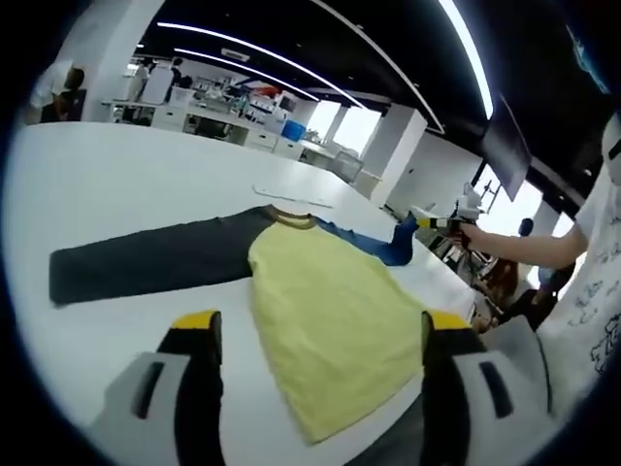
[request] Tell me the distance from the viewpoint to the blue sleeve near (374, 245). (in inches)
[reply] Approximately 23 in.
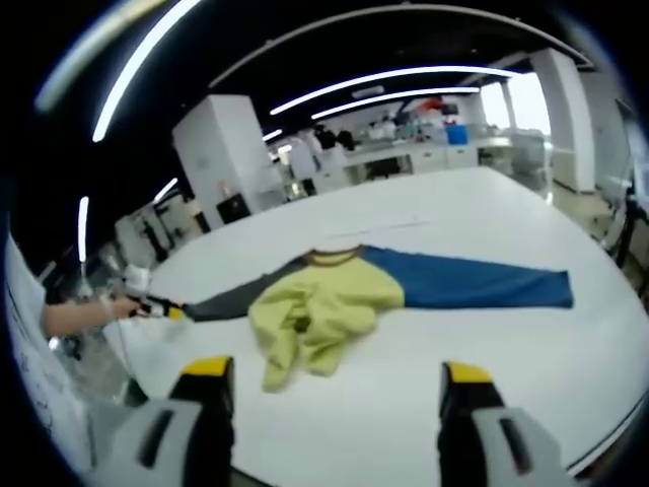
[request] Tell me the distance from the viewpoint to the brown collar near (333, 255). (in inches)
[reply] Approximately 20 in.
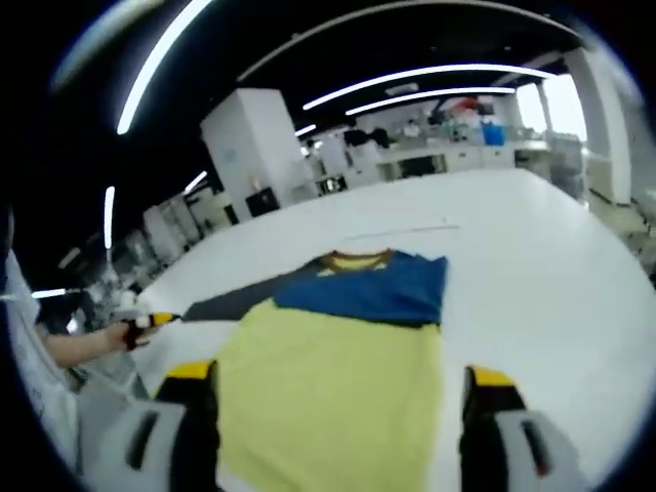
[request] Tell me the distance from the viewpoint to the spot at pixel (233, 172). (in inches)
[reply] Approximately 108 in.
